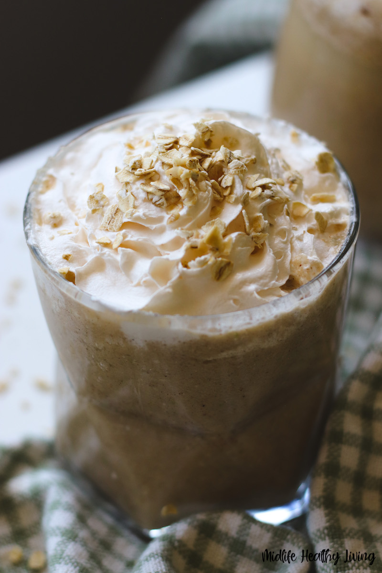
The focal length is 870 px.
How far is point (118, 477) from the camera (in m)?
0.271
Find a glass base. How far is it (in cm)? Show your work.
Position in the image: (265, 514)
Edge pixels: (145, 535), (309, 502)
Size in the image = sqrt((309 - 145)^2 + (535 - 502)^2) = 167 px
Physical size ≈ 5.4 cm
Depth = focal length * physical size / size in the image = 870 * 5.4 / 167 = 28.1 cm
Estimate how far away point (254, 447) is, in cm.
25.9
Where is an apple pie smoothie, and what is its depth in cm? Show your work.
Position in the image: (193, 305)
Edge pixels: (188, 514), (191, 111)
Size in the image = sqrt((191 - 188)^2 + (514 - 111)^2) = 403 px
Physical size ≈ 11.0 cm
Depth = focal length * physical size / size in the image = 870 * 11.0 / 403 = 23.7 cm
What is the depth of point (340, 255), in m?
0.230
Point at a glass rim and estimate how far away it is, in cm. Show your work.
Position in the image: (190, 319)
Edge pixels: (27, 243), (339, 264)
Size in the image = sqrt((339 - 27)^2 + (264 - 243)^2) = 313 px
Physical size ≈ 7.9 cm
Depth = focal length * physical size / size in the image = 870 * 7.9 / 313 = 22.0 cm
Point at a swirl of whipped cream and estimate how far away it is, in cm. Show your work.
Position in the image: (191, 212)
Edge pixels: (35, 217), (347, 207)
Size in the image = sqrt((347 - 35)^2 + (217 - 207)^2) = 312 px
Physical size ≈ 8.3 cm
Depth = focal length * physical size / size in the image = 870 * 8.3 / 312 = 23.1 cm
